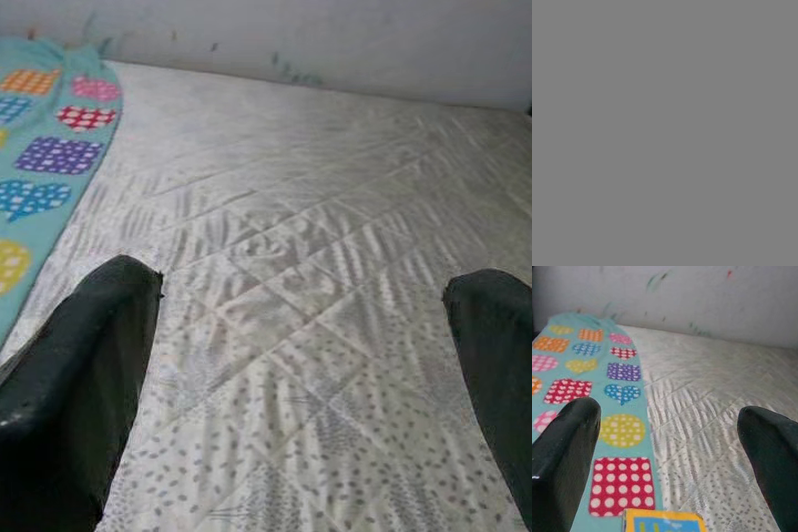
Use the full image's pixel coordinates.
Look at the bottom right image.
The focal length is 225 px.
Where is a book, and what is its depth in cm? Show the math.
Location: (663, 522)
Edge pixels: (624, 520), (703, 520)
Apparent size = 703 - 624 = 79 px
Actual size ≈ 15.7 cm
Depth = focal length * actual size / apparent size = 225 * 15.7 / 79 = 44.7 cm
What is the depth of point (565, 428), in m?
0.072
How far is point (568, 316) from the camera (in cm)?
120.5
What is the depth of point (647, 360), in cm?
100.6
